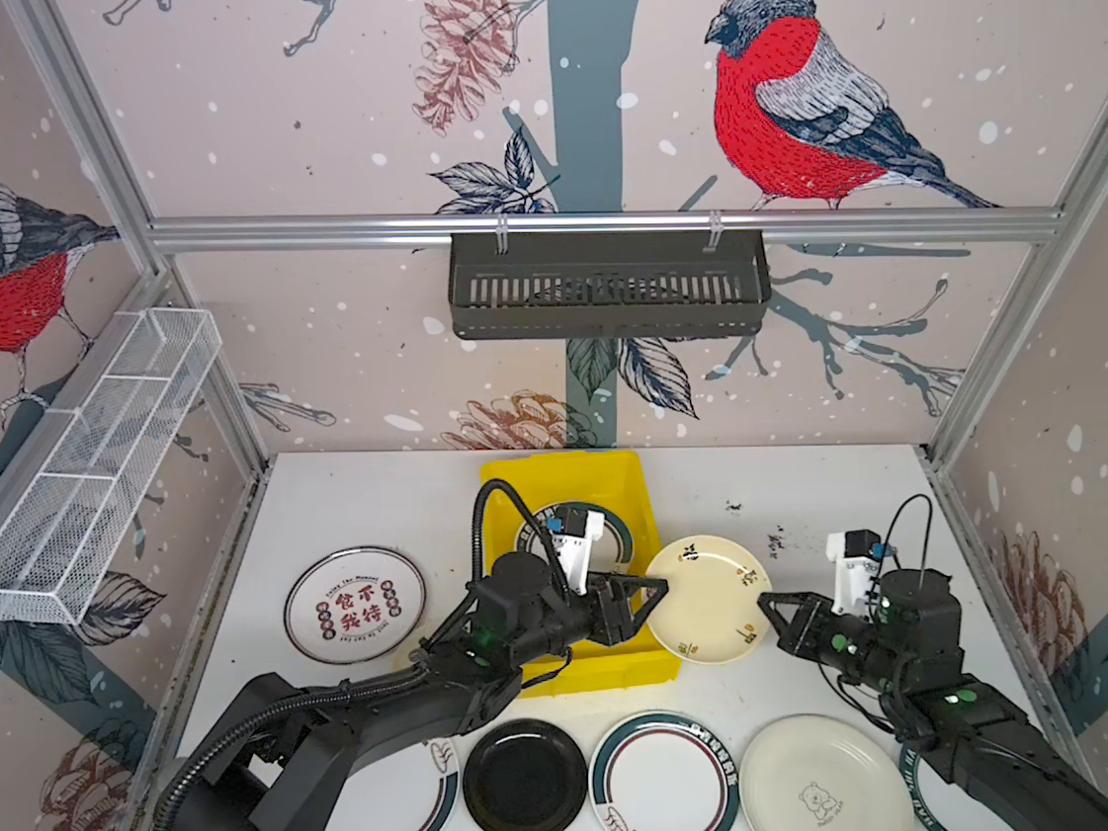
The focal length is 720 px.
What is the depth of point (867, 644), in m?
0.71
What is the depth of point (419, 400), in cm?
122.0
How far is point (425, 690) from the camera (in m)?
0.59
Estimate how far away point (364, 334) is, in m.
1.12
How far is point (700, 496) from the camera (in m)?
1.19
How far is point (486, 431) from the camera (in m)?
1.26
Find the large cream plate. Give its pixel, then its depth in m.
(827, 795), 0.863 m
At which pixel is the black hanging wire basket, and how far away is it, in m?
(535, 284), 0.976 m
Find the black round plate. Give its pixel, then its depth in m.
(525, 781), 0.865 m
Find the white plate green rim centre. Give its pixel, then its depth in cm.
(663, 785), 86.5 cm
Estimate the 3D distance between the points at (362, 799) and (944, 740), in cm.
63.3
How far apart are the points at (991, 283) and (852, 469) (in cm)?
34.1
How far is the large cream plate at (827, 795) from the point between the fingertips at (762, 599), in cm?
25.7
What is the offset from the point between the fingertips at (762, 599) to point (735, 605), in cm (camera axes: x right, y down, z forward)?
-2.9, 0.8, 0.9
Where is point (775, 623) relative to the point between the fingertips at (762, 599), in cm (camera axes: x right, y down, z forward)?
0.4, 2.2, -3.7
